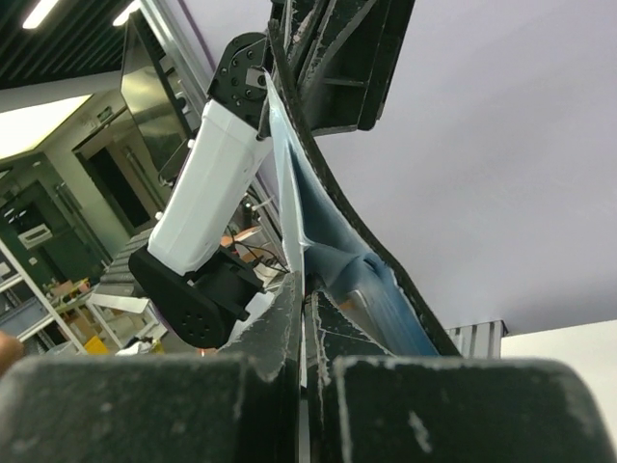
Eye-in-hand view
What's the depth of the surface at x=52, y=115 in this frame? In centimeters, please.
408.7 centimeters.
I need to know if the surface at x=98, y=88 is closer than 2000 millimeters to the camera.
No.
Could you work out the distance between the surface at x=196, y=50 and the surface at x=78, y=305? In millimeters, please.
4254 millimeters.
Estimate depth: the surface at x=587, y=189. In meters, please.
0.554 meters.
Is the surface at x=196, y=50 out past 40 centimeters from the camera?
Yes.
